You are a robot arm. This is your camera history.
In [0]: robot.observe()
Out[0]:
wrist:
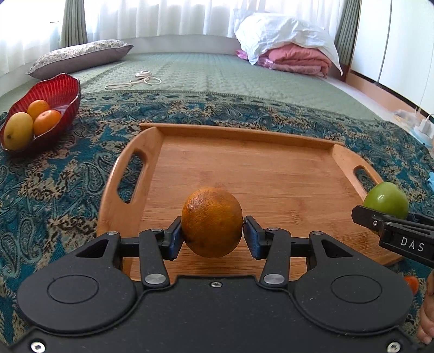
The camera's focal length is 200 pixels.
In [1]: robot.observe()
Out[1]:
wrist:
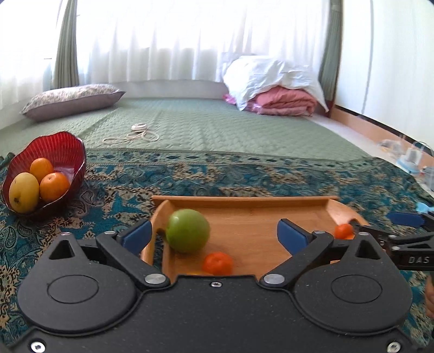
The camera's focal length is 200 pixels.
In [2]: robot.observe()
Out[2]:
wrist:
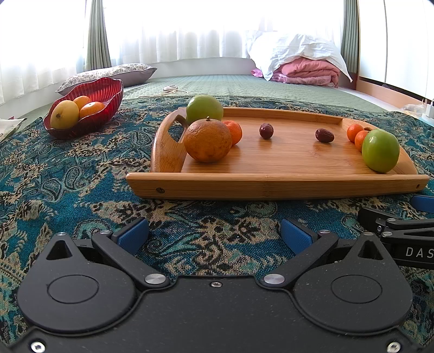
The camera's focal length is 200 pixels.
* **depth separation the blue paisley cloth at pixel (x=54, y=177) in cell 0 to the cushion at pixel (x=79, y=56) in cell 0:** 0.59 meters
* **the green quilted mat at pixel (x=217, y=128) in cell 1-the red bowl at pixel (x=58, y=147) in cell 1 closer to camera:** The red bowl
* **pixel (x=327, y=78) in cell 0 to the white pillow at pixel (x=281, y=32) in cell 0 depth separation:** 0.26 meters
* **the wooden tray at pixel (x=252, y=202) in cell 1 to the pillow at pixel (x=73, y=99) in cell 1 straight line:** 1.13 meters
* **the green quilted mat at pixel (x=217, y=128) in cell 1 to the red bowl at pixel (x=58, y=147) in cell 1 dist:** 0.62 meters
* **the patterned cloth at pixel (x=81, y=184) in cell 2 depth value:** 0.20 meters
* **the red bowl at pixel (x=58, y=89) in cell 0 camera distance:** 0.33 meters
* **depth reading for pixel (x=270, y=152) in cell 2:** 0.25 meters
